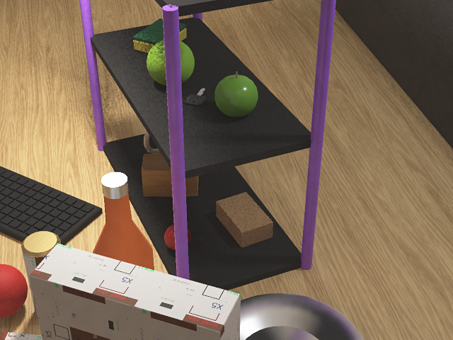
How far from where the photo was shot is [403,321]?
1072mm

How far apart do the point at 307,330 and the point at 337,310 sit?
0.052m

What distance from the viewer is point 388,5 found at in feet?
5.413

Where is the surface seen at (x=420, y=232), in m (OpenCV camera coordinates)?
(0.326, 0.106, 1.235)

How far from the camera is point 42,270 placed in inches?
29.44

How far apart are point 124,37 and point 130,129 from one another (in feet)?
0.840

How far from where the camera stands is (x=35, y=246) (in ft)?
3.297

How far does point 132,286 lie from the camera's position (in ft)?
2.391

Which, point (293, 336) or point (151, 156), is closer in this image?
point (293, 336)

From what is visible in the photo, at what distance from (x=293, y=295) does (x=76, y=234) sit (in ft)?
1.267

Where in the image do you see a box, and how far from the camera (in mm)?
(244, 219), 1191 mm

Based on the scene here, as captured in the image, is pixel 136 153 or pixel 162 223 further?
pixel 136 153

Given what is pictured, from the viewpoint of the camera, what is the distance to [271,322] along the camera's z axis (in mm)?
1063

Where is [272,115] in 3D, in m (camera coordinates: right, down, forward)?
(0.068, -0.081, 1.080)

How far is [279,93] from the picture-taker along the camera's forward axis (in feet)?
5.318

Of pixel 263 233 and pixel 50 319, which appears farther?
pixel 263 233

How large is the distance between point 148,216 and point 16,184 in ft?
0.847

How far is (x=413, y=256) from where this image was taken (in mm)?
1186
